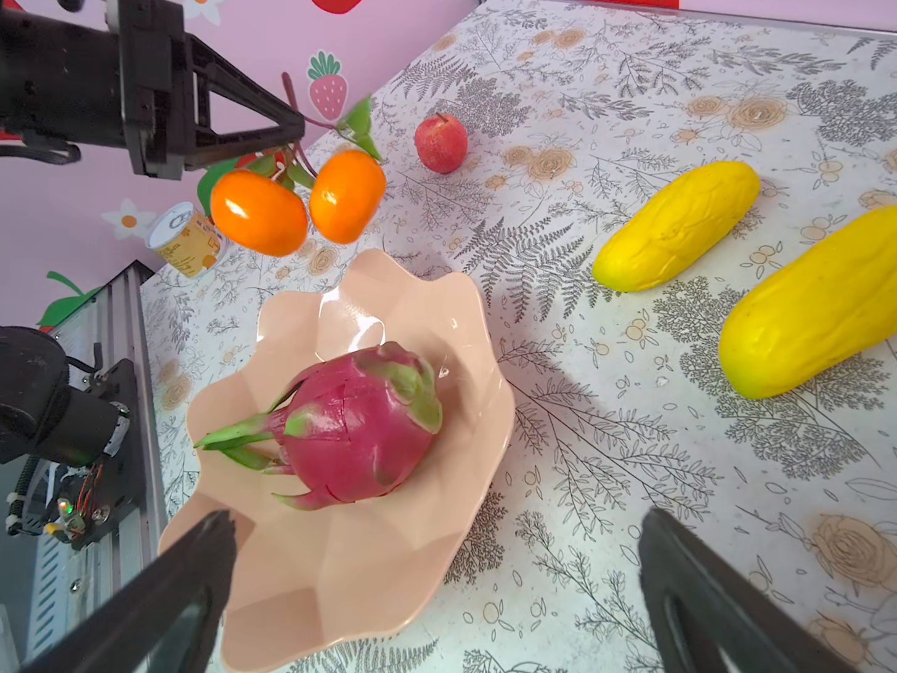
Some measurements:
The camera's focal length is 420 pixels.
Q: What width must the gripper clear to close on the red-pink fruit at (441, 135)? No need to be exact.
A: About 5 cm, judging by the image.
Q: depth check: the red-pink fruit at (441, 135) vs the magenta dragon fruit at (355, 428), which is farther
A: The red-pink fruit.
